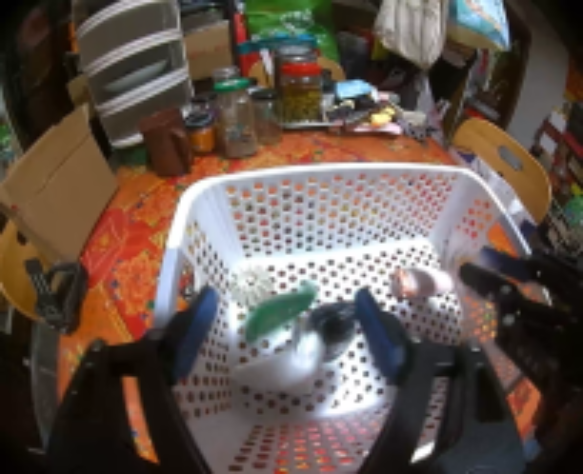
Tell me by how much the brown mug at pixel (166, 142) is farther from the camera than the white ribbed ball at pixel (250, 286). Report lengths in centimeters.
It's 9.3 cm deeper.
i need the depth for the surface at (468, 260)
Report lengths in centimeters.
That's 19.9 cm.
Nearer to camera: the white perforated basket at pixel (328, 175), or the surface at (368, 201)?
It's the white perforated basket at pixel (328, 175).
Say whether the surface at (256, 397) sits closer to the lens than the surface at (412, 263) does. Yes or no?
yes
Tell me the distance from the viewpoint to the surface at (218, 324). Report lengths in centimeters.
18.3 cm or so.
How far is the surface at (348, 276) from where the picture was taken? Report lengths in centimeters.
Estimated at 24.2 cm.
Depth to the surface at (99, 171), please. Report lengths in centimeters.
Somewhere near 31.0 cm.
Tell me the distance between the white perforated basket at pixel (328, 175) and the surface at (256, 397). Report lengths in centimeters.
About 21.3 cm, straight-line.
